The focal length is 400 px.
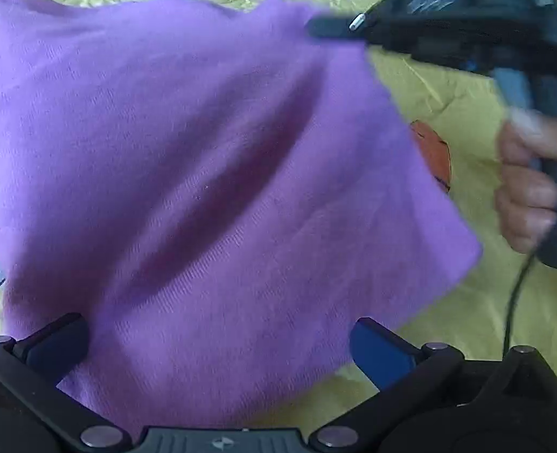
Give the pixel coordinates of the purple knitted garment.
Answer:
[183,166]

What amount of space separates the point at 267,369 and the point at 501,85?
17.8cm

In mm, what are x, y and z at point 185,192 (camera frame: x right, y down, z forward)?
(-38, -14, 159)

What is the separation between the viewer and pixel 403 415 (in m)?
0.068

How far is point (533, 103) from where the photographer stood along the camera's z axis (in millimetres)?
168

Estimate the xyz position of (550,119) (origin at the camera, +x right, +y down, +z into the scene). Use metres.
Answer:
(0.137, -0.051, 0.161)

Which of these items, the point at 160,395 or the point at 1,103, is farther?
the point at 1,103

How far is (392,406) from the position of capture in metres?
0.071

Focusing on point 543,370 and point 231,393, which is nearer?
point 543,370

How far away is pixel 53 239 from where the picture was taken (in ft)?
0.433

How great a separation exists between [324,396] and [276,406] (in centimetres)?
2.4

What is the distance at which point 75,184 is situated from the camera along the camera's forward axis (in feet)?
0.461

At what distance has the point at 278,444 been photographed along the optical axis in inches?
2.37

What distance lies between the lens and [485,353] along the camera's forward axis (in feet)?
0.668

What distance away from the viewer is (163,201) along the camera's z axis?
0.511ft

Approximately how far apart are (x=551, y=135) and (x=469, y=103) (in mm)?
250

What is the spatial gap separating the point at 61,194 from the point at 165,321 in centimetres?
6.3

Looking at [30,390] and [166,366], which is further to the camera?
[166,366]
